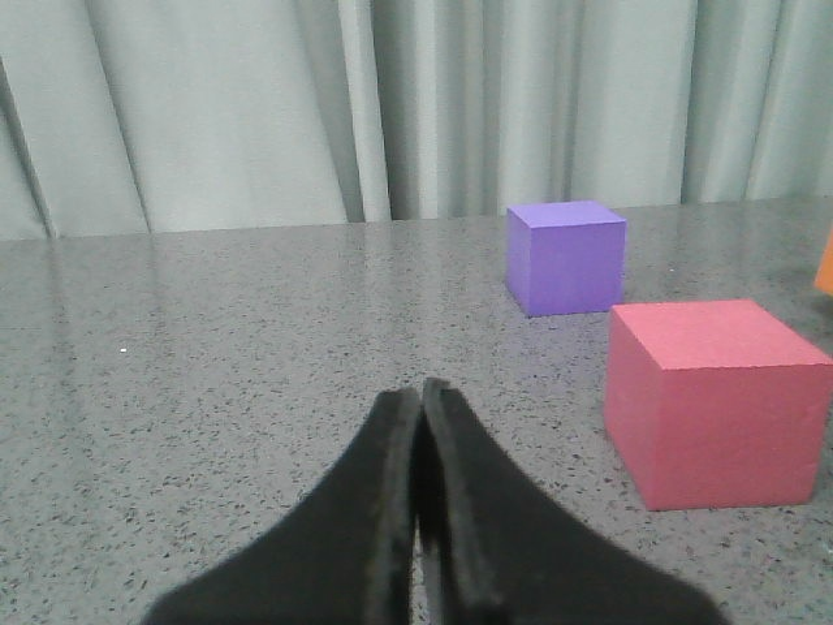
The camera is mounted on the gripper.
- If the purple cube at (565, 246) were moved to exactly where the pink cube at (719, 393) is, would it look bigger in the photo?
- Yes
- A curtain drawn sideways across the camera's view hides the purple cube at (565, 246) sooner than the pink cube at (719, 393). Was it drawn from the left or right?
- Left
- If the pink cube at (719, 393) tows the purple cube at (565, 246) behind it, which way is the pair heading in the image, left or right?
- Right
